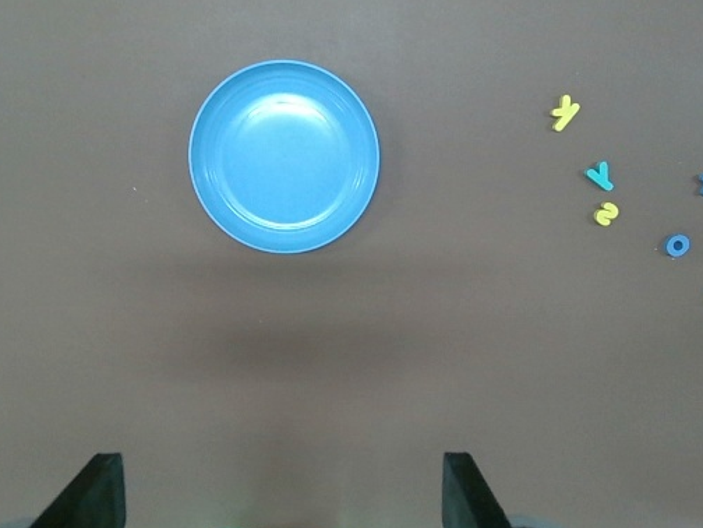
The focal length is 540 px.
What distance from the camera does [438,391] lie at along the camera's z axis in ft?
2.160

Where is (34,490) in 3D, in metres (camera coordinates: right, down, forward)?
(-0.406, 0.290, 0.664)

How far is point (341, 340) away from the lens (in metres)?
0.634

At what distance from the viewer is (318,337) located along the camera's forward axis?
63.2 cm

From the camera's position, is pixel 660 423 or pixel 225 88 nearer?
pixel 225 88

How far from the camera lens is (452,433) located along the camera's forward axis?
2.210ft

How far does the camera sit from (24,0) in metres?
0.523

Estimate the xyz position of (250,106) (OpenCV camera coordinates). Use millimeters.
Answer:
(-106, -163, 554)

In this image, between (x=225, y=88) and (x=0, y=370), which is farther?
(x=0, y=370)

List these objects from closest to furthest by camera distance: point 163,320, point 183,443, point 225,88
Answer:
point 225,88
point 163,320
point 183,443

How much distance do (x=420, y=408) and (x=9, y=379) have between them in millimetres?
498

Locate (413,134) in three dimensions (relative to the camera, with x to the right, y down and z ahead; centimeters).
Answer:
(6.5, -13.8, 58.1)

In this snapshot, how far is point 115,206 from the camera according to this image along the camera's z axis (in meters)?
0.580

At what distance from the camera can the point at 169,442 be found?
0.656 m

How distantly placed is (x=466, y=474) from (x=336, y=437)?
1.828ft

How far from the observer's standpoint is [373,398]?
65.6 centimetres

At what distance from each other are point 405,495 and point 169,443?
0.304 meters

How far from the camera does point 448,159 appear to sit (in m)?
0.590

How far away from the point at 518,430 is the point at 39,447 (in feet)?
1.949

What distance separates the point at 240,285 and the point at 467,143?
0.969ft

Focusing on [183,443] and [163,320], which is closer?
[163,320]

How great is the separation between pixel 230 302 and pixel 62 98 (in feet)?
0.927

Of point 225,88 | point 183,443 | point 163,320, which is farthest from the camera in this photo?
point 183,443
